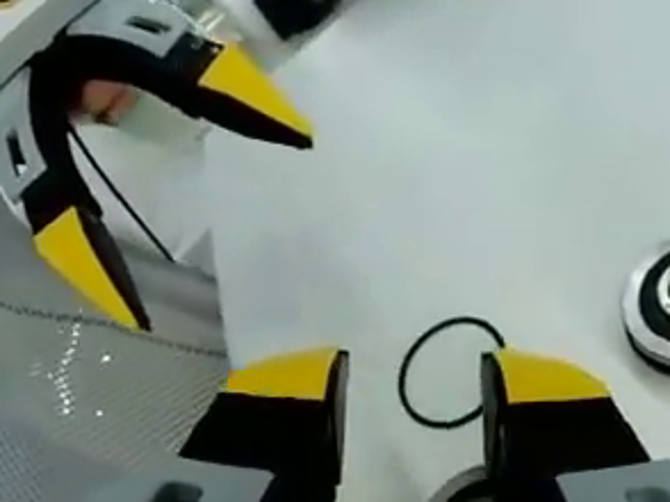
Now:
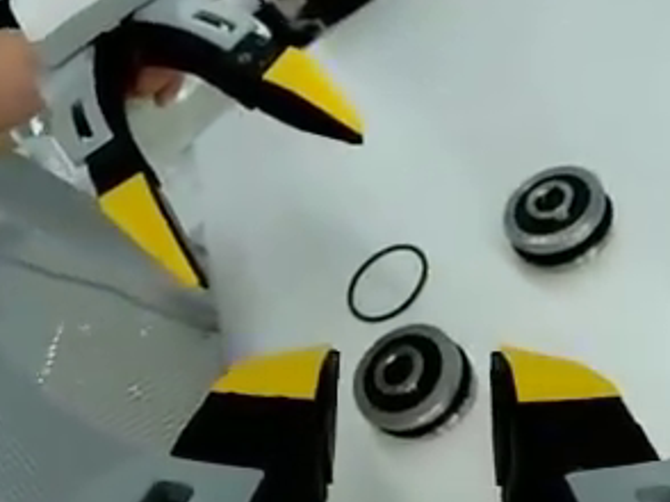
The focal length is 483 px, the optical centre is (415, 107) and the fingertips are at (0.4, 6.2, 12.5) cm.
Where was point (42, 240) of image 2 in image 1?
[12, 276]
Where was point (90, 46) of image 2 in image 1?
[25, 67]
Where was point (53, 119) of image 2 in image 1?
out of view
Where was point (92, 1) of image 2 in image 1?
[20, 20]
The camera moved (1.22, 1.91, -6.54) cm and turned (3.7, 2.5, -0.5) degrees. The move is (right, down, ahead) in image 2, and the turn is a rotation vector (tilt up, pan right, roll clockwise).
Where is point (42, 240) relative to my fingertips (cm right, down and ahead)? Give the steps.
Same point in image 1: (12, 276)
Lens distortion: too large to triangulate
Depth by eye ≈ 22.9 cm
Right of the camera ≈ -23.6 cm
Down from the camera ≈ 8.4 cm
Offset = (right, down, depth) - fingertips = (-23.6, 8.4, 22.9) - (0.4, 6.2, 12.5) = (-24.0, 2.2, 10.4) cm
Between the fingers? no
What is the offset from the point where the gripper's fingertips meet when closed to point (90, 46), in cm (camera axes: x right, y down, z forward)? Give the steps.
Same point in image 1: (25, 67)
Lens distortion: too large to triangulate
Depth by eye ≈ 18.0 cm
Right of the camera ≈ -14.6 cm
Down from the camera ≈ -2.7 cm
Offset = (right, down, depth) - fingertips = (-14.6, -2.7, 18.0) - (0.4, 6.2, 12.5) = (-15.0, -8.9, 5.5) cm
Between the fingers? no
